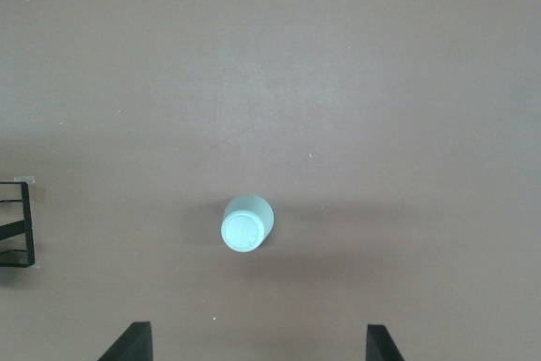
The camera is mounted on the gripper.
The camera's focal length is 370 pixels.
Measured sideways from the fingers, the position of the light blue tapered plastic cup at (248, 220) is 3.6 cm to the left.
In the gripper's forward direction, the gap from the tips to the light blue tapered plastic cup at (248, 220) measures 30.5 cm.
